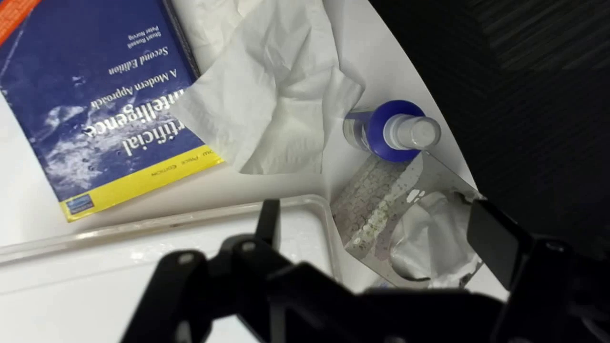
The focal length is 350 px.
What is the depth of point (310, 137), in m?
0.409
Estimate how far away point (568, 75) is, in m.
1.230
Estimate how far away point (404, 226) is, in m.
0.309
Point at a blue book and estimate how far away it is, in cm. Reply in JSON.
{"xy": [96, 72], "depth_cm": 35.3}
